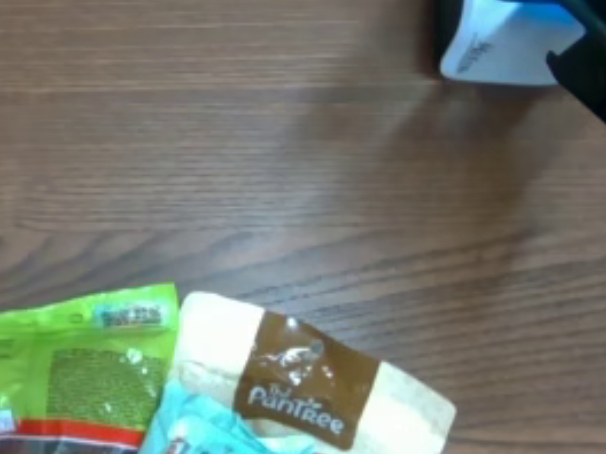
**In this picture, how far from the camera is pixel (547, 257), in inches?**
Approximately 18.7 in.

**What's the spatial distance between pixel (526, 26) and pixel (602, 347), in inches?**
It's about 7.7 in.

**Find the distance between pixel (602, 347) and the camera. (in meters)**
0.469 m from the camera.

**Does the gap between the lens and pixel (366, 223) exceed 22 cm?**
yes

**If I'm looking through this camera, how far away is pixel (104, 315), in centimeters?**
Depth: 39.0 cm.

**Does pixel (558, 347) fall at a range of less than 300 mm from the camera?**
no

